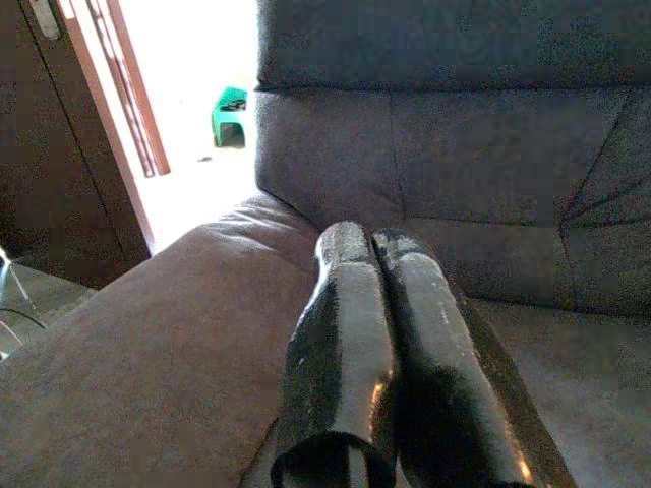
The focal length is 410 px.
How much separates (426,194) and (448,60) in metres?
0.187

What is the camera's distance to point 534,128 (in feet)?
1.804

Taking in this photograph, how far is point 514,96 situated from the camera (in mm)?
561

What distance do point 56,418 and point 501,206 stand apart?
0.562 m

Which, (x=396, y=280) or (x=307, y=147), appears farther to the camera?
(x=307, y=147)

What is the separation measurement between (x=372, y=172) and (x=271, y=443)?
0.391 meters

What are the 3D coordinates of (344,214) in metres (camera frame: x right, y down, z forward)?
(0.029, -0.039, 0.643)

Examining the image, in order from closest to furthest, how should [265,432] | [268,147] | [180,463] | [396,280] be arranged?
[396,280], [180,463], [265,432], [268,147]

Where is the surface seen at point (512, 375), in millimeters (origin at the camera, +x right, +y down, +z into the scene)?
(27, 20, 59)

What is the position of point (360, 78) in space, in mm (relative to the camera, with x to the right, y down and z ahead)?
(53, -243, 622)

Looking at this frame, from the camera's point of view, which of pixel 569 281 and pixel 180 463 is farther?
pixel 569 281

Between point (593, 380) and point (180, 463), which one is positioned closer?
point (180, 463)

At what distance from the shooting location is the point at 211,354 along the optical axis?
0.436 m

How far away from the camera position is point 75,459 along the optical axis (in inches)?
13.04

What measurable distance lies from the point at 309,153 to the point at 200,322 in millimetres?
321

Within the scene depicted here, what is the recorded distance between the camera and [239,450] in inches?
16.10

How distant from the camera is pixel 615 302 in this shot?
0.558m

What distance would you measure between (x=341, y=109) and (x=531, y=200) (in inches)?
12.11

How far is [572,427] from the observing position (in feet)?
1.345

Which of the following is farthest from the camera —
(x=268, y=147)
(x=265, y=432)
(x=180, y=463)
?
(x=268, y=147)

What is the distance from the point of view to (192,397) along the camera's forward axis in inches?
15.70

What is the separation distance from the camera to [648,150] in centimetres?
51.9

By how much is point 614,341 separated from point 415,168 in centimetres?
34.4
